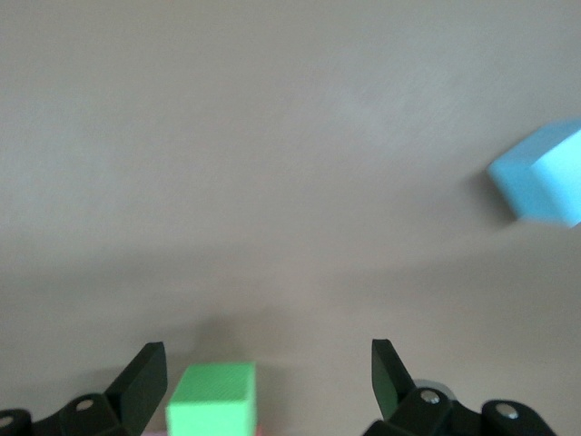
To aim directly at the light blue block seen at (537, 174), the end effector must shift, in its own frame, up.
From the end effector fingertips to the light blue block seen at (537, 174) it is 242mm.
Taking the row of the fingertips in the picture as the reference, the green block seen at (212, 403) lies below it.
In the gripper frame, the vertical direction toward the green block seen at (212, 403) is down.
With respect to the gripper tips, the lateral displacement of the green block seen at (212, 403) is 46mm to the left.
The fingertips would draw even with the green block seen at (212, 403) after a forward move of 81mm.
